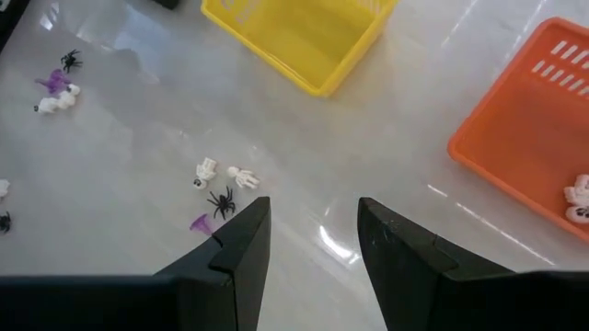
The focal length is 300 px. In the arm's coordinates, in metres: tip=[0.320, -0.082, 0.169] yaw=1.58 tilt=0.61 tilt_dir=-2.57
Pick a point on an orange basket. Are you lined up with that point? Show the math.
Orange basket: at (525, 138)
Going straight down, the gripper lands at: (373, 213)
Error right in the picture ≈ 0.121 m
Error up in the picture ≈ 0.060 m
Picture right, in the arm's axes = (cos(yaw), sin(yaw)) = (cos(1.58), sin(1.58)) = (-0.009, 1.000)
Picture up, in the arm's axes = (-sin(yaw), cos(yaw)) = (-1.000, -0.009)
Move = error right × picture right + error up × picture up = 0.121 × (-0.009, 1.000) + 0.060 × (-1.000, -0.009) = (-0.061, 0.120) m
Goal = tip + move = (0.320, -0.082) + (-0.061, 0.120) = (0.259, 0.038) m
Distance to move = √((-0.061)² + 0.120²) = 0.135 m
Lined up (within 0.02 m)? 0.135 ≥ 0.02, so no
